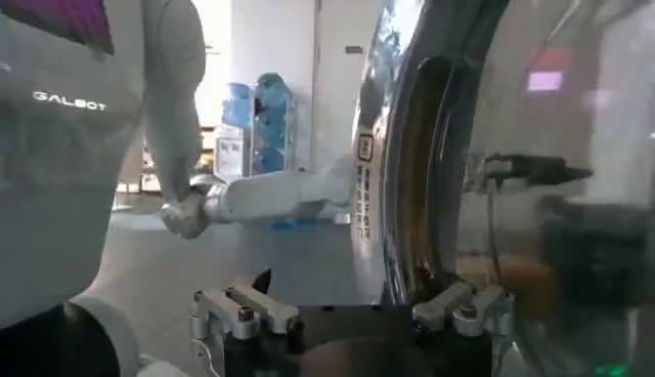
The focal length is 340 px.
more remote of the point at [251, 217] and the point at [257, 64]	the point at [257, 64]
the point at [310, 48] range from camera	3.48 meters
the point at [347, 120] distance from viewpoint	3.52 meters
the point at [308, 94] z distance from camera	3.52 meters
